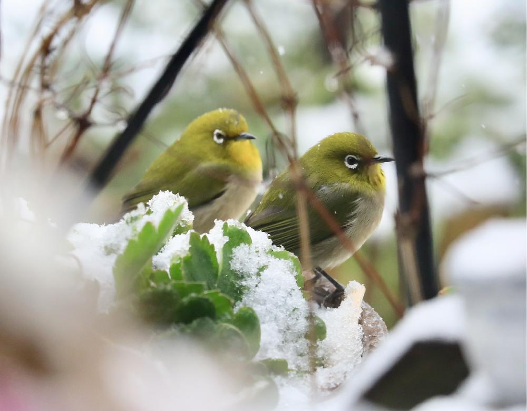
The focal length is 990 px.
the bird perched on branch @ x=330, y=191 - width - 50 mm
camera depth of the bird perched on branch @ x=330, y=191 - 380 mm
